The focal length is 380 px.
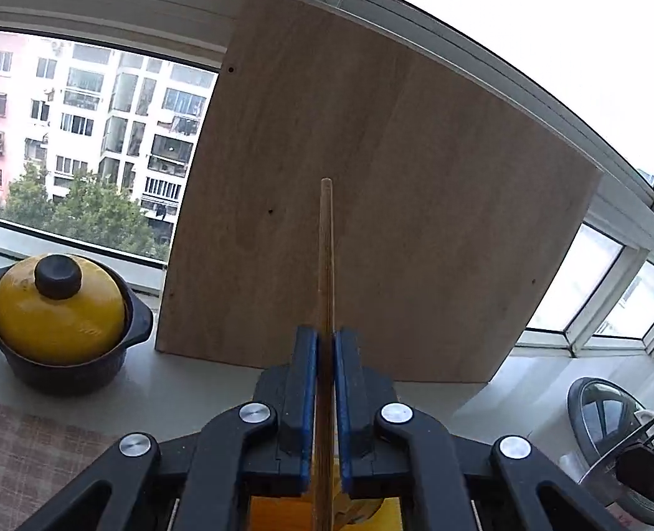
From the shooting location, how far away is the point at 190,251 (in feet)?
1.243

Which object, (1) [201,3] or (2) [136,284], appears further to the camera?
(2) [136,284]

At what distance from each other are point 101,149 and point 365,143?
0.334m

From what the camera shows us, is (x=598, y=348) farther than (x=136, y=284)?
Yes

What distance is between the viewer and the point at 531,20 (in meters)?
0.421

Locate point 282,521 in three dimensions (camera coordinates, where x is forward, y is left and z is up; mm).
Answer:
(284, 38, -229)

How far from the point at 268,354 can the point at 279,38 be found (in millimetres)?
359

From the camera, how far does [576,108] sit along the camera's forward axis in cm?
51.9

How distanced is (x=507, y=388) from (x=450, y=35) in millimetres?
602

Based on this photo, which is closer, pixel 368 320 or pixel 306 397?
pixel 306 397

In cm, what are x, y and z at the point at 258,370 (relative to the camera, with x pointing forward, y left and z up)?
(47.4, 8.6, -13.5)

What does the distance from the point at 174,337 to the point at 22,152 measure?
33.2cm

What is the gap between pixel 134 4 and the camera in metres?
0.268

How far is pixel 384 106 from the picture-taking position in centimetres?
35.5

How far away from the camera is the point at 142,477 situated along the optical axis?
58 millimetres

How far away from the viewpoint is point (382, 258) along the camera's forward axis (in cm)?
44.0

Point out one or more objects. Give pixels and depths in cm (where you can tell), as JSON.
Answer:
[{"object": "long wooden chopstick", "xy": [326, 271]}, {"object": "yellow-lidded black pot", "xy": [63, 321], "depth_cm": 28.7}]

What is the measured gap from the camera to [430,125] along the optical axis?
377mm
